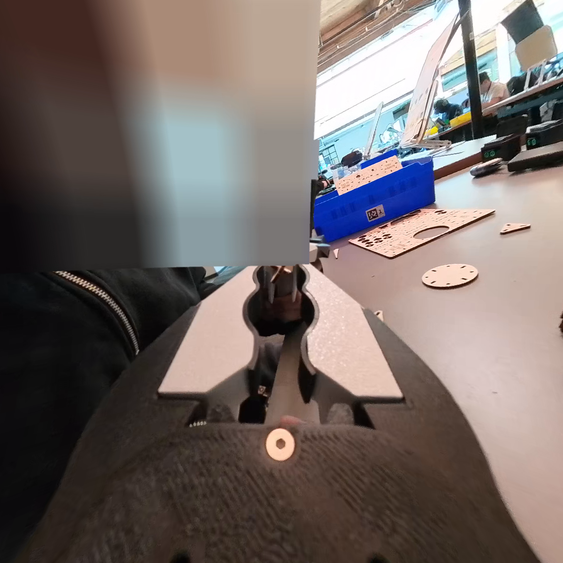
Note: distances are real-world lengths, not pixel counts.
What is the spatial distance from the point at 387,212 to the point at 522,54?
276.1 centimetres

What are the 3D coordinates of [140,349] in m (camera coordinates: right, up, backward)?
(-0.136, -0.065, -0.227)

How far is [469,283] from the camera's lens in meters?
0.252

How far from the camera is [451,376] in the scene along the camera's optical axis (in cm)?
17.0

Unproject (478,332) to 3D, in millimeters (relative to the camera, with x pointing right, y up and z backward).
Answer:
(162, -42, -193)

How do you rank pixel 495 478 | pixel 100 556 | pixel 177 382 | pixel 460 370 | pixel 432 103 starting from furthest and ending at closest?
pixel 432 103
pixel 460 370
pixel 495 478
pixel 177 382
pixel 100 556

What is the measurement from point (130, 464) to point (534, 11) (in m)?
3.238

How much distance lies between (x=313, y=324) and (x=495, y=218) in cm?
43.2

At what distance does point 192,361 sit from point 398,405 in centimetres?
5.9

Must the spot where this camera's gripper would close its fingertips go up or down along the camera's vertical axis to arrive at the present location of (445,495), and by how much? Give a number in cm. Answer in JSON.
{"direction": "down", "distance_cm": 5.3}

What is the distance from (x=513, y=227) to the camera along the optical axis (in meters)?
0.308

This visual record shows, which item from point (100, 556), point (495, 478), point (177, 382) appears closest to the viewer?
point (100, 556)

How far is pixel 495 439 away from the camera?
0.424 ft

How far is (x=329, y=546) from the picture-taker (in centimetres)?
3.8

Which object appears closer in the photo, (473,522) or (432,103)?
(473,522)

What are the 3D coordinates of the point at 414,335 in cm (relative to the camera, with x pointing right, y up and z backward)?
(12.3, -5.0, -21.9)

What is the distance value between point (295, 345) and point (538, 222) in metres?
0.345

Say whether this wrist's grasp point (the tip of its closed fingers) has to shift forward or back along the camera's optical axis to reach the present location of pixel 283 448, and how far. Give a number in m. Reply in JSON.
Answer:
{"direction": "back", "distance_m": 0.100}

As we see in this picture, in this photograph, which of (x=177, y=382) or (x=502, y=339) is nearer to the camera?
(x=177, y=382)

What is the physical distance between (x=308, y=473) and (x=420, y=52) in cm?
735.1

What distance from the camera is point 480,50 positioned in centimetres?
454.1

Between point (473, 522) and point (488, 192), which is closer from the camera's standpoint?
point (473, 522)

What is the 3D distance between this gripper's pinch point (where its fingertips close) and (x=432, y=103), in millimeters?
1321

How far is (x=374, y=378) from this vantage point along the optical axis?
0.068 metres

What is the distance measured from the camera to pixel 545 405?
0.437ft

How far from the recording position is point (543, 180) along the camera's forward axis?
1.344 ft

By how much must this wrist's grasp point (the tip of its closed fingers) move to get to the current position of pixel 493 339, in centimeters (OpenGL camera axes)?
(16.3, -5.9, -2.9)
